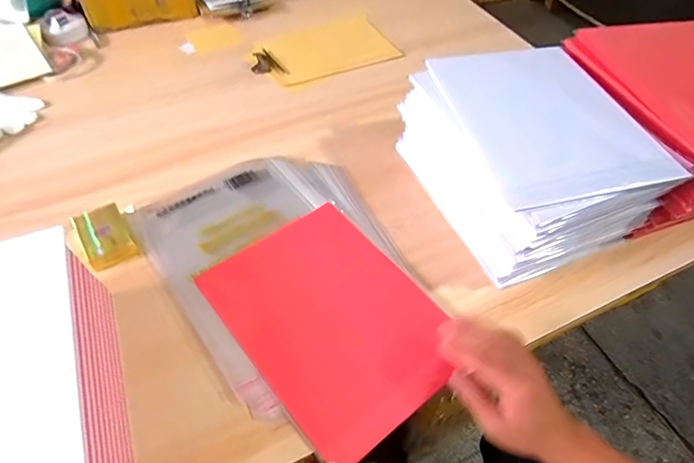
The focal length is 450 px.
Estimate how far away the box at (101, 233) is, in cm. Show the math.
Endpoints: (94, 209), (117, 264)
Physical size ≈ 7.8 cm
Apparent size = √((117 − 94)² + (264 − 209)²) = 60 px
Distance = focal length × physical size ÷ apparent size = 450 × 7.8 ÷ 60 = 58.5 cm
